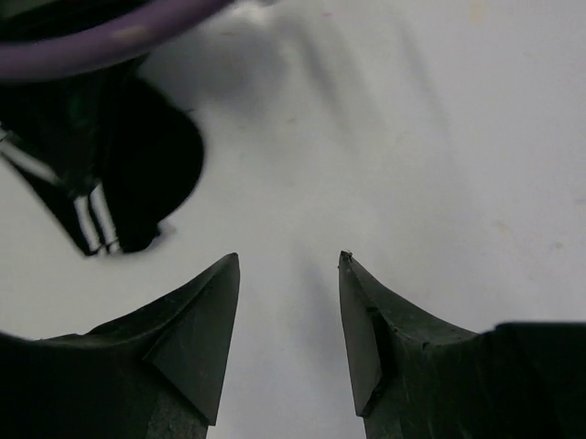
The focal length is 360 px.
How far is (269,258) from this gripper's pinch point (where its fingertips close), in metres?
0.091

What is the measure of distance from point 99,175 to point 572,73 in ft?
1.019

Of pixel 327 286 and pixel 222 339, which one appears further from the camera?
pixel 327 286

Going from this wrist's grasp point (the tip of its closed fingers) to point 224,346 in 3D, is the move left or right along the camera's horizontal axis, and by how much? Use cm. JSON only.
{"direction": "left", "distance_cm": 2.1}

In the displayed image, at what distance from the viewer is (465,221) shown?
24.9 centimetres

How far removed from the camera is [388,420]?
2.83 inches

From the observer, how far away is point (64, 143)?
0.181 m

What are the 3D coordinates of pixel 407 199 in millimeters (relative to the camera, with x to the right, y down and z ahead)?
(72, -12, 243)

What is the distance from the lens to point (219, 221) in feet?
0.760

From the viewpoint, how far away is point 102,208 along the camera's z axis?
209 millimetres

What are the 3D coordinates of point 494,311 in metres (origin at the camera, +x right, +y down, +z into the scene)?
(0.143, 0.069, 0.262)

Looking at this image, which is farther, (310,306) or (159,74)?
(310,306)

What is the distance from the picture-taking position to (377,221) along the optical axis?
0.243m

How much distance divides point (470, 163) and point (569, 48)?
101 mm

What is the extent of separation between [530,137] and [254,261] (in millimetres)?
207

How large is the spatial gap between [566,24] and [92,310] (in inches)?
14.32

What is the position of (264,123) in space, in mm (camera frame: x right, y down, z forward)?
(-23, -59, 226)

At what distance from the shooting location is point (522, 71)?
0.238 metres

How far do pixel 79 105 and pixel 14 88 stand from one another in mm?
28

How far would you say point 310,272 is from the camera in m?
0.243

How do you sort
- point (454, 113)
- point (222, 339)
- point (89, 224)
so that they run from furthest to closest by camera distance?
point (454, 113) → point (89, 224) → point (222, 339)

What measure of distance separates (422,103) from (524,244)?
0.415ft

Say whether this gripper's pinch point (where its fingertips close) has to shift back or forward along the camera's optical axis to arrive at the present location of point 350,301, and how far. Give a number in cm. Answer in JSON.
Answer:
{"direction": "back", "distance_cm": 3.5}

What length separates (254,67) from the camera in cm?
22.0

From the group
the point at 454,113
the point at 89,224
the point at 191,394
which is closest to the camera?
the point at 191,394

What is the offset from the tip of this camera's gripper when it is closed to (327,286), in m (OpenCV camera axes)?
(0.024, 0.029, 0.097)

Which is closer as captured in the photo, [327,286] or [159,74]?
[159,74]
